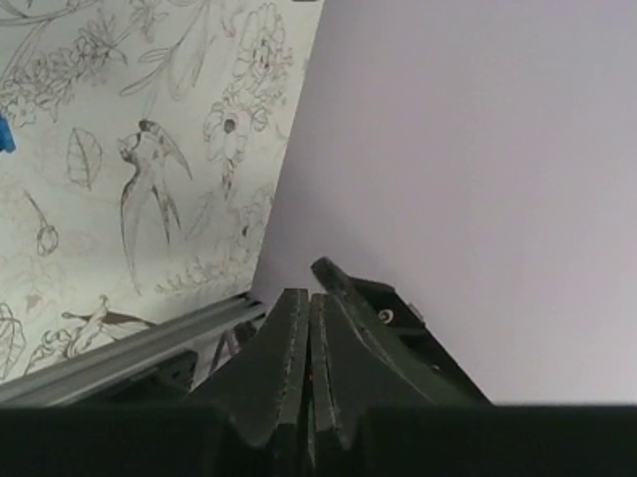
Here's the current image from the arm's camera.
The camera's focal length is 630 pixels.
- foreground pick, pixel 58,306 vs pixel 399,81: pixel 58,306
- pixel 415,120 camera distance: 74.0 cm
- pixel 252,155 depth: 68.7 cm
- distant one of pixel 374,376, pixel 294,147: pixel 294,147
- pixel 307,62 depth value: 75.4 cm
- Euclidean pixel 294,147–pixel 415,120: 15.5 cm
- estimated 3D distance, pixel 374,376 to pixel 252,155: 61.1 cm
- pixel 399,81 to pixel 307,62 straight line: 11.2 cm
